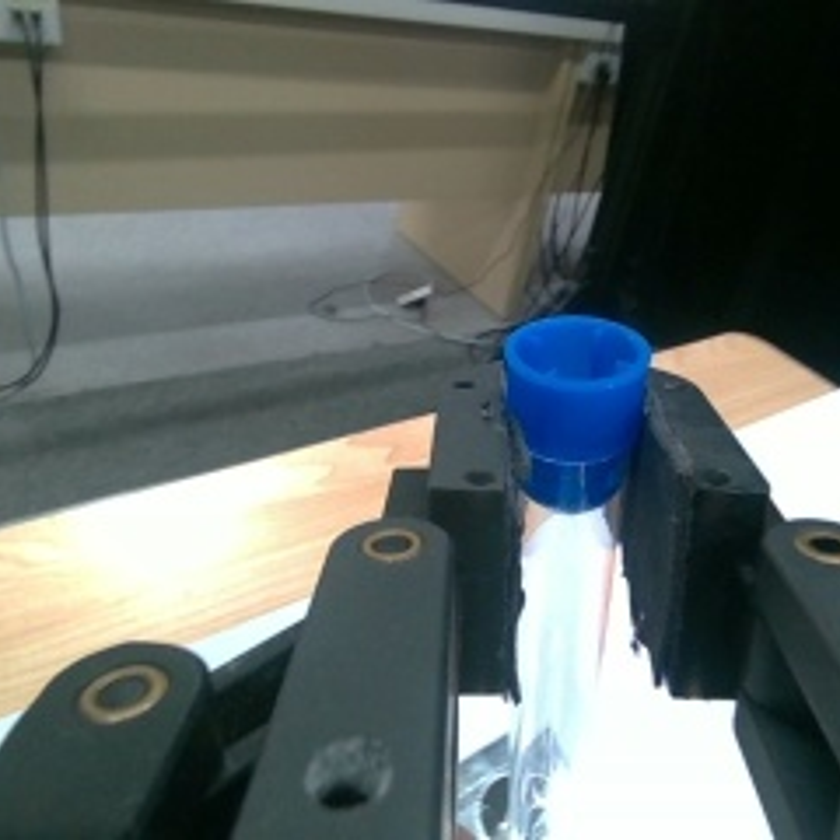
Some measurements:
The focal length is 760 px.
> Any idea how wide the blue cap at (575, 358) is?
roughly 1.6 cm
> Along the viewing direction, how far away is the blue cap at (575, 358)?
Depth: 10.1 cm.
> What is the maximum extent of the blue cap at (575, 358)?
Approximately 2.5 cm.
